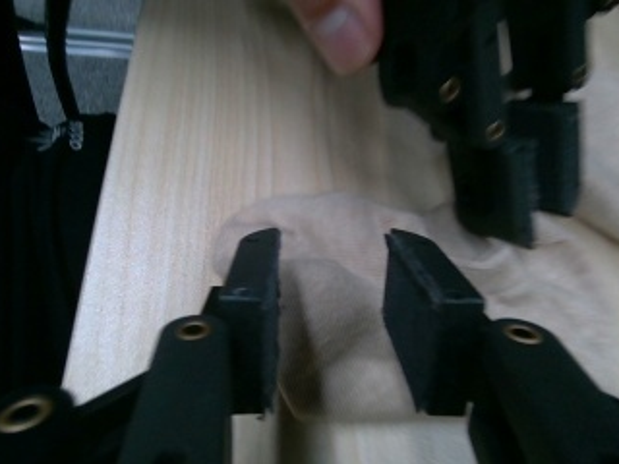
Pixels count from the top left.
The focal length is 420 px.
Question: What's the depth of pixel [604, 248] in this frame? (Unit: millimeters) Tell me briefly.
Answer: In camera coordinates, pixel [604, 248] has a depth of 163 mm.

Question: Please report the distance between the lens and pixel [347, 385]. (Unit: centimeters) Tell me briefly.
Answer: Pixel [347, 385] appears at a camera distance of 12.2 cm.

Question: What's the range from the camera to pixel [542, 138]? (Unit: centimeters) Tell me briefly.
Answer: From where the picture was taken, pixel [542, 138] is about 13.8 cm away.

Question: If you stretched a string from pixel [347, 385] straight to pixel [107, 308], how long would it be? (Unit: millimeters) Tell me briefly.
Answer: The distance of pixel [347, 385] from pixel [107, 308] is about 76 mm.

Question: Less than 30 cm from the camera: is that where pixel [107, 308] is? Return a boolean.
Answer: true

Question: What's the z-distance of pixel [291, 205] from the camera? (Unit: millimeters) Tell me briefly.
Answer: The camera sees pixel [291, 205] at a depth of 151 mm.

